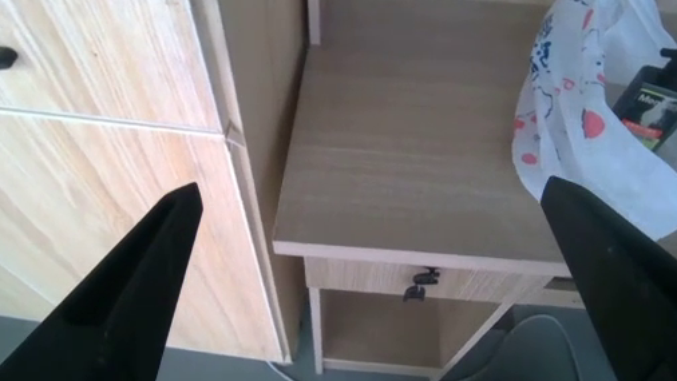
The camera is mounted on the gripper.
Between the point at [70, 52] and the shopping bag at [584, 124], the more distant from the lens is the shopping bag at [584, 124].
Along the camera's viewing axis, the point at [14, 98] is 385 mm out.
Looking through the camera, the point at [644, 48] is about 574 mm away.
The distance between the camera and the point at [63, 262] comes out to 666 mm.
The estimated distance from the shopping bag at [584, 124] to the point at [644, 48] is 225 mm.
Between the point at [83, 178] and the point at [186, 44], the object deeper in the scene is the point at [83, 178].
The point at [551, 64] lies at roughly 507 mm from the camera.
